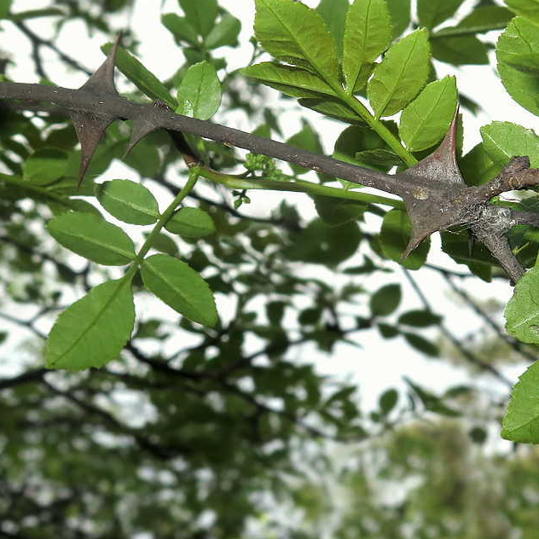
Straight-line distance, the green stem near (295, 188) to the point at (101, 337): 5.7 centimeters.
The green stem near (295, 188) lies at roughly 19.5 centimeters from the camera.
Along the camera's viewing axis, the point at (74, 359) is 17.2 centimeters out.
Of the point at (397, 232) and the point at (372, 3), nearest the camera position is the point at (372, 3).
